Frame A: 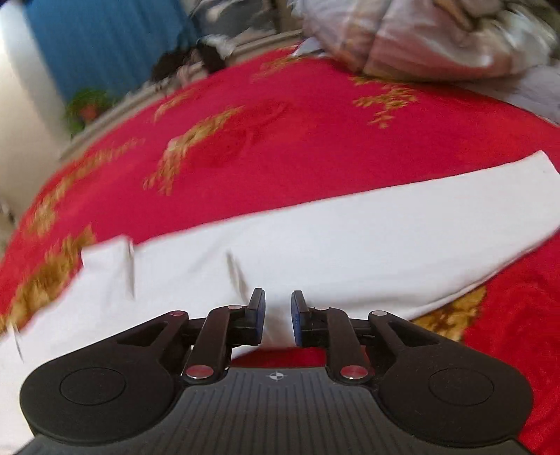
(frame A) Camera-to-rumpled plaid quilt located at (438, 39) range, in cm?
30.3
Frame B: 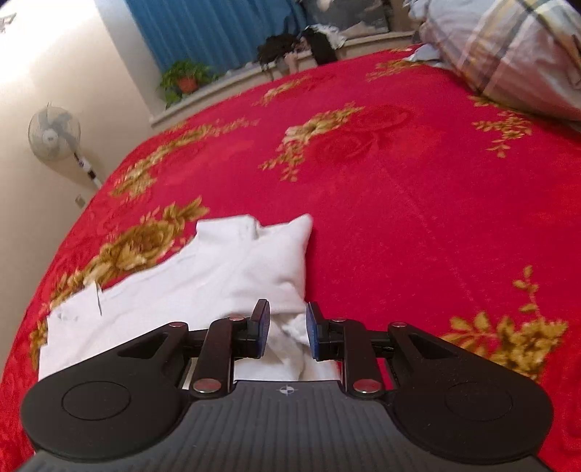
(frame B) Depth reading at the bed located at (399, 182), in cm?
34.6
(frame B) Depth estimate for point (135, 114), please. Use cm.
156.5
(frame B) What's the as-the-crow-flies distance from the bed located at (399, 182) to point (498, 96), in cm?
41.9
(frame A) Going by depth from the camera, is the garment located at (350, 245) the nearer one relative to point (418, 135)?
yes
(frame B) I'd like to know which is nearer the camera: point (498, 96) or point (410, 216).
point (410, 216)
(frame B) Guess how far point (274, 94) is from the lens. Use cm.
95.9
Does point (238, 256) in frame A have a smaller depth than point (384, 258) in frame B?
yes
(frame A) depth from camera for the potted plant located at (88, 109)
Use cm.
148.2
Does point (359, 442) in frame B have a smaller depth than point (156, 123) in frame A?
yes
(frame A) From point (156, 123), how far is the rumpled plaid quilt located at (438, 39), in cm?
84.2
